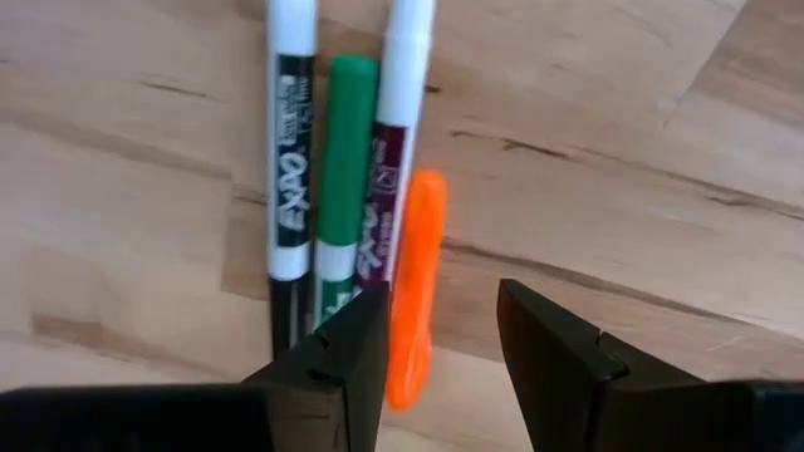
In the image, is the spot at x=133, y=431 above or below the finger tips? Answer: The spot at x=133, y=431 appears below the finger tips in the image.
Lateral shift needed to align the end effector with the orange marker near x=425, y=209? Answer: For the orange marker: 0.6 centimeters left.
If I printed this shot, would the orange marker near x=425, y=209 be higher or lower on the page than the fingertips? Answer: The orange marker near x=425, y=209 is higher in the shot.
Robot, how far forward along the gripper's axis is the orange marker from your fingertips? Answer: Approx. 0.6 centimeters.
